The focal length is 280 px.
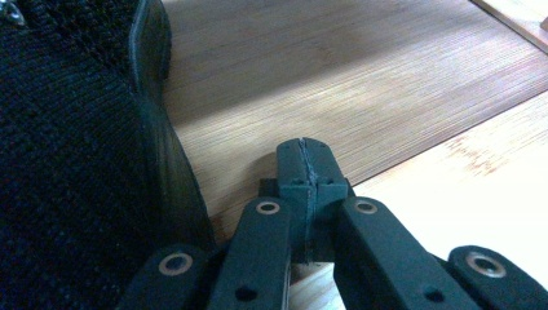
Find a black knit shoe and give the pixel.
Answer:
(65,160)

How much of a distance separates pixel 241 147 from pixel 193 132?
0.02 metres

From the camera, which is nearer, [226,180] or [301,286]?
[301,286]

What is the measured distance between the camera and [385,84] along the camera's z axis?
0.461 ft

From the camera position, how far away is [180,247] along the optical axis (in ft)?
0.20

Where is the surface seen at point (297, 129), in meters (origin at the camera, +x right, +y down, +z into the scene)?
(0.011, -0.012, 0.127)

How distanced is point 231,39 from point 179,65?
3.3cm

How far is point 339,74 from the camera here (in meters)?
0.14

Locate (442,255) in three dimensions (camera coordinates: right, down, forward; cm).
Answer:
(5.9, 3.5, 9.8)

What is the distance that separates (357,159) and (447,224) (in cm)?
4.2

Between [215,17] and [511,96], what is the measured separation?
163 mm

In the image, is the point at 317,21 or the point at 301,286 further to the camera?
the point at 317,21

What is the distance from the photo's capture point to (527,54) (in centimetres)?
15.0

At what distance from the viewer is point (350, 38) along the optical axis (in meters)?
0.16

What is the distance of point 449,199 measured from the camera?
0.11m

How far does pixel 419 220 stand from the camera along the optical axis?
108 millimetres

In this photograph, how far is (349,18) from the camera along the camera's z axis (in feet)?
0.54

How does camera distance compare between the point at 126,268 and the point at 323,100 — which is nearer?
the point at 126,268
